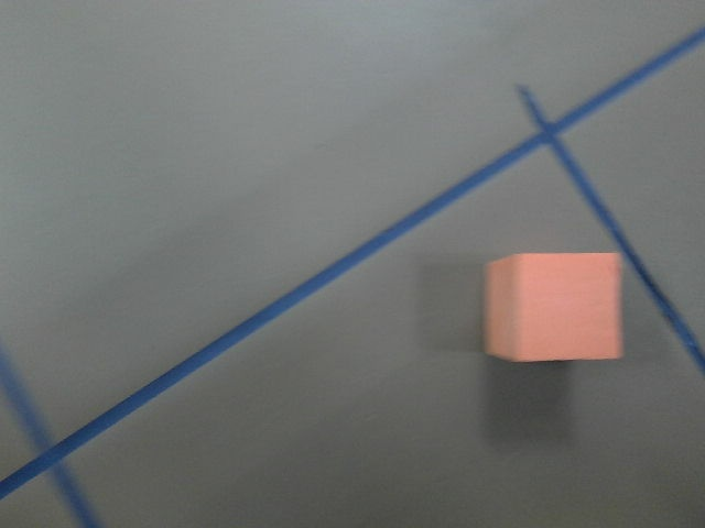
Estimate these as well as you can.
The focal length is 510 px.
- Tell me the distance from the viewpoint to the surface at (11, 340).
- 30.7 centimetres.
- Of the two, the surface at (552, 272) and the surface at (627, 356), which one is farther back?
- The surface at (627, 356).
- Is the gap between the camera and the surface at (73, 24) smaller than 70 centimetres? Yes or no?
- Yes.
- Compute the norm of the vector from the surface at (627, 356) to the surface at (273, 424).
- 22.8 centimetres.
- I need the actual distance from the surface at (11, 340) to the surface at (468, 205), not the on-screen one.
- 29.2 centimetres.
